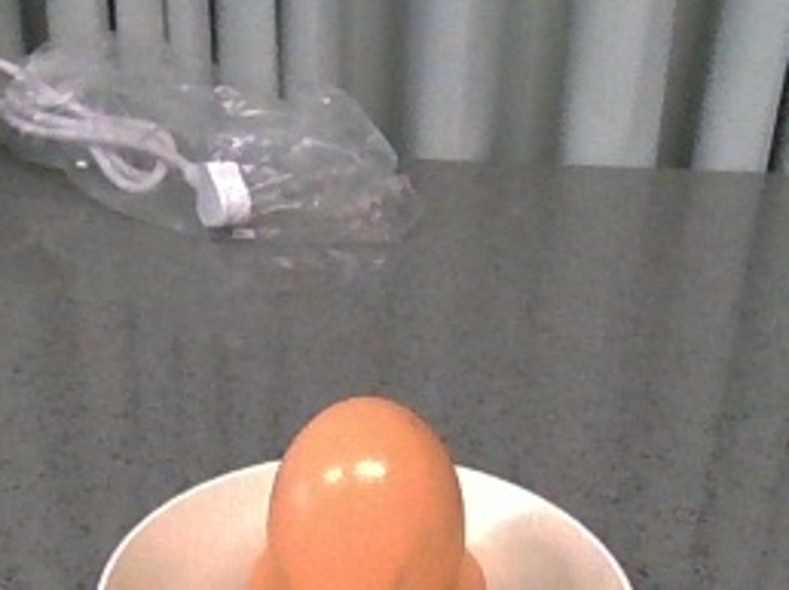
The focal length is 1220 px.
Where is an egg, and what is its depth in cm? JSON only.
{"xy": [362, 524], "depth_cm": 24.9}
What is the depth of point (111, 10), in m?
0.68
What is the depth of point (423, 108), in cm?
71.3
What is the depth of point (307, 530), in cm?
25.3
